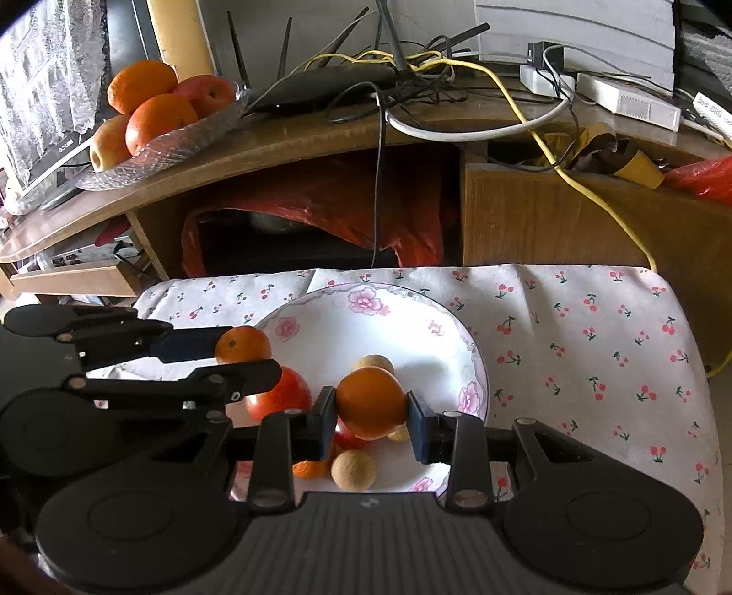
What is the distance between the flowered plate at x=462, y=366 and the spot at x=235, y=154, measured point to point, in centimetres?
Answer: roughly 27.4 cm
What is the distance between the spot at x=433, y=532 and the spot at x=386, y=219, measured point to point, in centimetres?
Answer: roughly 39.6 cm
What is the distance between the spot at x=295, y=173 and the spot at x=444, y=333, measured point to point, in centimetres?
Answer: roughly 30.0 cm
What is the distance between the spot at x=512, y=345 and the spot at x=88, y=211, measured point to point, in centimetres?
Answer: roughly 51.6 cm
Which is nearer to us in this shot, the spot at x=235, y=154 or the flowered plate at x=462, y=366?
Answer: the flowered plate at x=462, y=366
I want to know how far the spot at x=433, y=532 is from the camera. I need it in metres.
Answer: roughly 0.048 m
